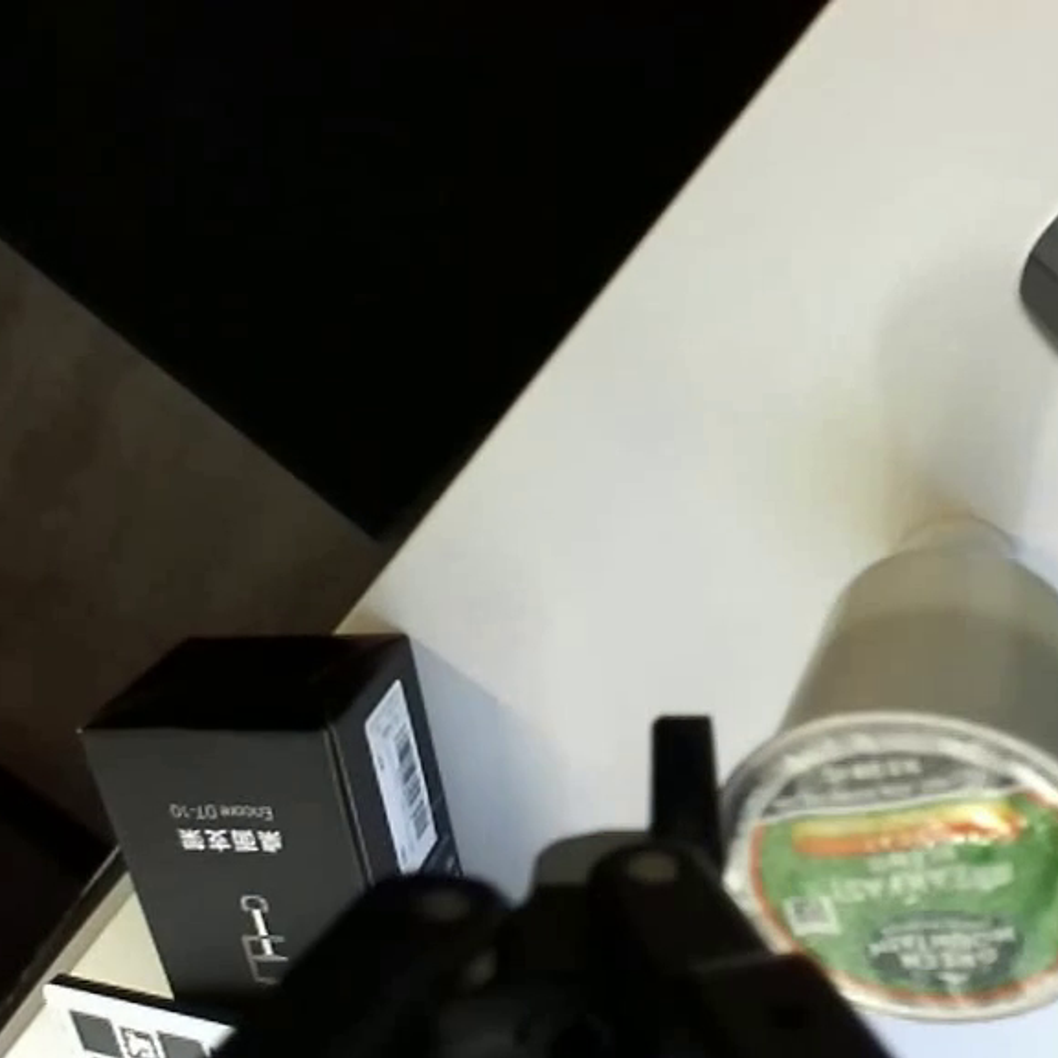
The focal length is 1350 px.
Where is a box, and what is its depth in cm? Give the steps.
Position in the image: (258, 788)
Opposite edges: (124, 852), (432, 738)
Span in pixels = √((432 - 124)² + (852 - 738)²) = 328 px
True span ≈ 10.6 cm
Distance = focal length × true span / span in pixels = 1350 × 10.6 / 328 = 43.6 cm
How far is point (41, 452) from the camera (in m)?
1.525
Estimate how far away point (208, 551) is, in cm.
154.6
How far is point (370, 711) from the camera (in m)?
0.428
